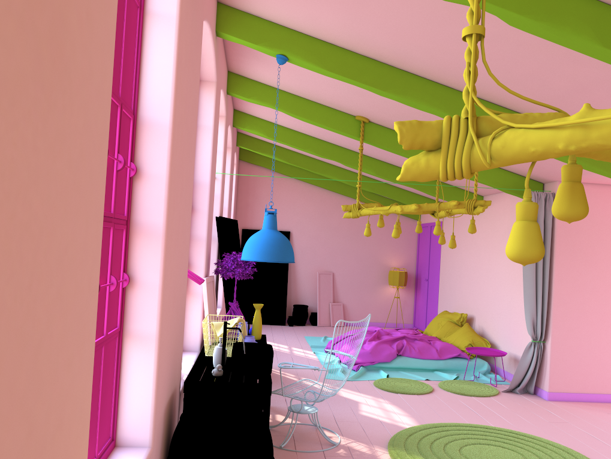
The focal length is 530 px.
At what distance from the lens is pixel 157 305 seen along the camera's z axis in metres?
2.93

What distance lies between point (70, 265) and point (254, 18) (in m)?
4.24

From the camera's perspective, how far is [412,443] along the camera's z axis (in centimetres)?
502

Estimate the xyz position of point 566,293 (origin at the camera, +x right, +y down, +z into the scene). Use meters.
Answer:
(3.50, 0.86, 7.11)

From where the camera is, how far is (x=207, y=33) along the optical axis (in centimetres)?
479

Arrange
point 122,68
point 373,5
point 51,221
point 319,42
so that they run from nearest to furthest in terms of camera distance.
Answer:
point 51,221 → point 122,68 → point 373,5 → point 319,42

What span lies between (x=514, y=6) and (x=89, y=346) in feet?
9.88

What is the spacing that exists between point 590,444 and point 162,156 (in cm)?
517

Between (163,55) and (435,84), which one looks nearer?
(163,55)

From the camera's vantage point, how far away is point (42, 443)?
1.30 m

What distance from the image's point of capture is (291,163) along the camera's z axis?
432 inches

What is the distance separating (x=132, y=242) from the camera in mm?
2924

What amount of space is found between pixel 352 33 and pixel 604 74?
208 centimetres

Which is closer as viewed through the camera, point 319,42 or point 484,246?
point 319,42

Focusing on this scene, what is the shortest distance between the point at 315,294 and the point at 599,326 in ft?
22.4

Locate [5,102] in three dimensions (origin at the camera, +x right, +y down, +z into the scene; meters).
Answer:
(-0.57, -0.24, 1.01)

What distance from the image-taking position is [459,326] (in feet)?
31.3

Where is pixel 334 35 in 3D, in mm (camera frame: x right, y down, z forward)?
(273, -1803, 4956)

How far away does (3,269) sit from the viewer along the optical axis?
3.42 feet

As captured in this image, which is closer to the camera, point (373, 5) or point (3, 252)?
point (3, 252)

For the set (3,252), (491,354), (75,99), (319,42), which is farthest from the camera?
(491,354)

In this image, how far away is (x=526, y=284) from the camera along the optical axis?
721 centimetres

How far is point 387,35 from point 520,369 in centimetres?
499
